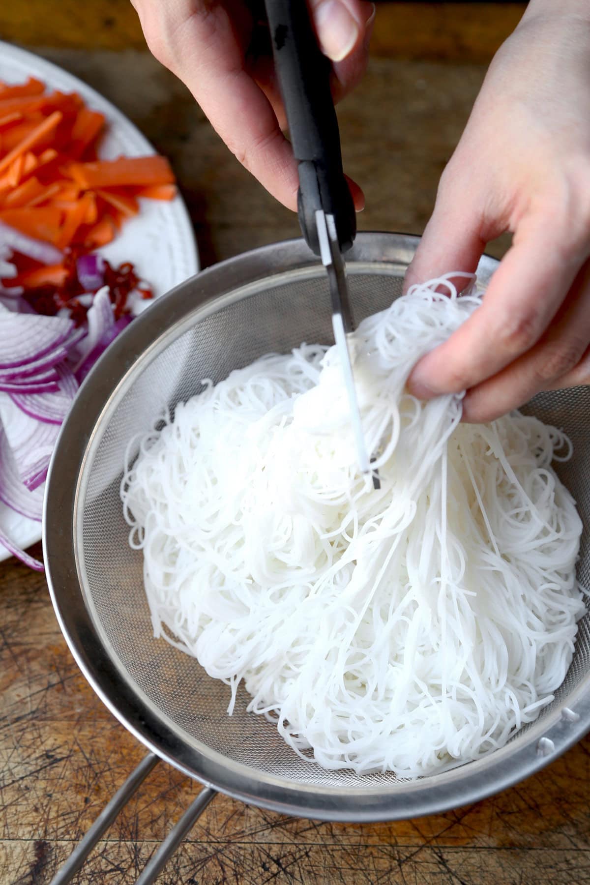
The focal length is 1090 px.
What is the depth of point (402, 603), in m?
0.412
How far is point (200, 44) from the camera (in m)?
0.395
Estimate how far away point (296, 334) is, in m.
0.506
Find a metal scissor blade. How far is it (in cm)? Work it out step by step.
Position in the image: (340, 322)
Opposite edges: (321, 211), (364, 473)
Size in pixels = √((364 − 321)² + (473 − 211)²) = 266 px
True size ≈ 9.0 cm
Depth = focal length × true size / size in pixels = 1090 × 9.0 / 266 = 36.9 cm
